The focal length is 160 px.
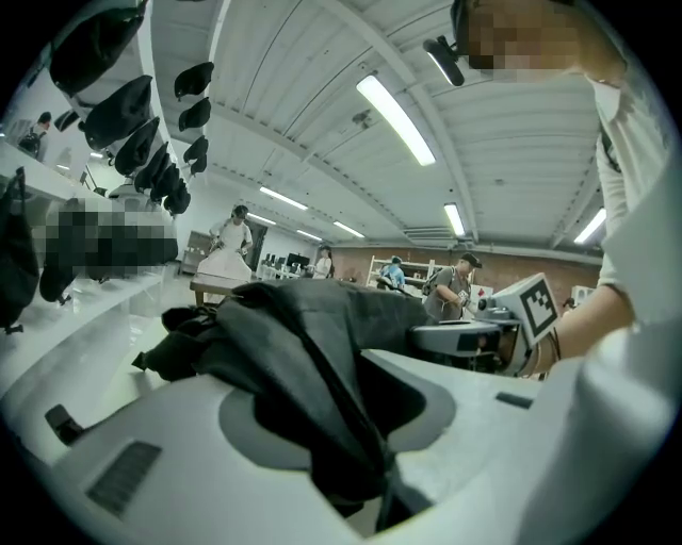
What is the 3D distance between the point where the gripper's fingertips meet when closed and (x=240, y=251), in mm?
2332

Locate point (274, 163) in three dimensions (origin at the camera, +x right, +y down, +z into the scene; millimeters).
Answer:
(-1288, -2163, 2711)

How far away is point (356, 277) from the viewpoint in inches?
204.71

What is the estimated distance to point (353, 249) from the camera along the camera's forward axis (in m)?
5.427

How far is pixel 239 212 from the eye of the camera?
6.115 ft

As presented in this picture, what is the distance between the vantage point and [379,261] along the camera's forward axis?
4858 millimetres

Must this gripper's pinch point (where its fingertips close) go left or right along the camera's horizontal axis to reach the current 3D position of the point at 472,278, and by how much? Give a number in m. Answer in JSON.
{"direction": "right", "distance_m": 3.339}

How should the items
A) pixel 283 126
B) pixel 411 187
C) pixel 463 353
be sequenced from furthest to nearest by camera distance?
1. pixel 411 187
2. pixel 283 126
3. pixel 463 353

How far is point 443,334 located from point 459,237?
4.571 meters

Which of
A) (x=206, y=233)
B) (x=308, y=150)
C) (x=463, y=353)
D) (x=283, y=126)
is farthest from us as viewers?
(x=206, y=233)

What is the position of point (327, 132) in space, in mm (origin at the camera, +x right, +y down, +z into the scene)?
(-163, -1961, 1833)

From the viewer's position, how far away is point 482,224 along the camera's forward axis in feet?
9.289

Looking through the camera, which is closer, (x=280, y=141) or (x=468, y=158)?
(x=468, y=158)

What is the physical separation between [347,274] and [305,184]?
120.19 inches

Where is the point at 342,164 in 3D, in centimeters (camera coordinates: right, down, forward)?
(5.8, -188.0, 249.7)

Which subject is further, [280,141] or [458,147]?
[280,141]

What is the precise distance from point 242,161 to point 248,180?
0.741 m

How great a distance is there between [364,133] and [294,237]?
4248mm

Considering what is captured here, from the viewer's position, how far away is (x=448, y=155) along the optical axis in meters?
1.438

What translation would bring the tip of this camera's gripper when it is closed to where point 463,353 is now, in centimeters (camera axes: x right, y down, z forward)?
(11.7, 3.0, 1.9)

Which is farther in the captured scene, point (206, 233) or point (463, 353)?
point (206, 233)

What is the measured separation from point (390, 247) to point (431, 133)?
12.349 feet

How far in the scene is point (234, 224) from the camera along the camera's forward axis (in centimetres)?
192.9

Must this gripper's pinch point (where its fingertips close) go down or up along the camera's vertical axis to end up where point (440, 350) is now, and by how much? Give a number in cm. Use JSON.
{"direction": "down", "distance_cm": 2.8}

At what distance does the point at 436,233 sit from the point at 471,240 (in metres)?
0.919

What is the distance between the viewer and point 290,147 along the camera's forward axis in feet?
6.799

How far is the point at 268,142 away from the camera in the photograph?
6.309 feet
